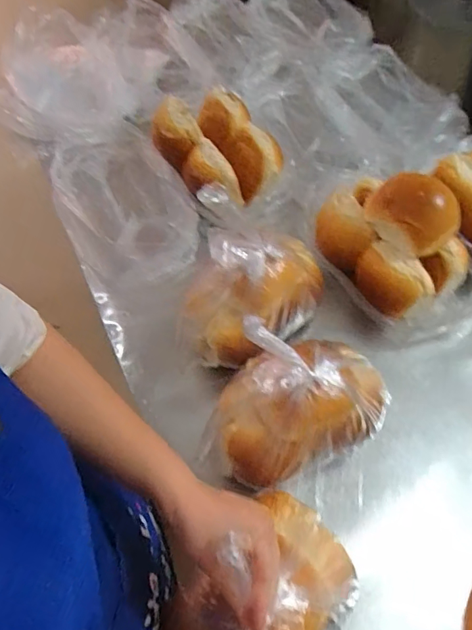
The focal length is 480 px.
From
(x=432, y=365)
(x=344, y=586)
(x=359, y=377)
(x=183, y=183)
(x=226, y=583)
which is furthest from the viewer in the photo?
(x=183, y=183)

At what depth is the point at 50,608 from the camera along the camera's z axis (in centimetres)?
25.4

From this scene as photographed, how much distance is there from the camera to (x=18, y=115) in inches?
39.31

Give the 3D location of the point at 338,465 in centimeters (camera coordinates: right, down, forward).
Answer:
(14.9, 21.8, 68.7)

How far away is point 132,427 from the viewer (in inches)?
17.39

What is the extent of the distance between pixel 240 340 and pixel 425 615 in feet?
1.38

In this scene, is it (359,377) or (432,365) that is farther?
(432,365)

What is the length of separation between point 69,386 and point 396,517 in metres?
0.48

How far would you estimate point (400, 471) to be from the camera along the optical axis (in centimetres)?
68.8

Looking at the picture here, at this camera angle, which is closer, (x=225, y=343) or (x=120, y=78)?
(x=225, y=343)

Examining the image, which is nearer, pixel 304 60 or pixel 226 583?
pixel 226 583

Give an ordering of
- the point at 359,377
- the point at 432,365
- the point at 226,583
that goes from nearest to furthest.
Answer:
the point at 226,583 < the point at 359,377 < the point at 432,365

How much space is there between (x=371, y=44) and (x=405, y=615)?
1.08 metres

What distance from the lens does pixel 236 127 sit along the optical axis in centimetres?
87.8

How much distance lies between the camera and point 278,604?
0.43 meters

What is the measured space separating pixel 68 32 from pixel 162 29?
0.22 metres

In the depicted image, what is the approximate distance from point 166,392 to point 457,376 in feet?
1.51

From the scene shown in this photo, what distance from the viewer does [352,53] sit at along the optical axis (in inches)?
43.08

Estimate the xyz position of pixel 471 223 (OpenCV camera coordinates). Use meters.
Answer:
(0.371, -0.144, 0.747)

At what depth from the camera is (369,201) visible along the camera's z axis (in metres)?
0.74

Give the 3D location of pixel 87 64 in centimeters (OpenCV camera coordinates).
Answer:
(-32.6, -54.8, 104.0)

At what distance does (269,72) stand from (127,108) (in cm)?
31.8

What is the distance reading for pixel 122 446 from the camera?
43.7 cm
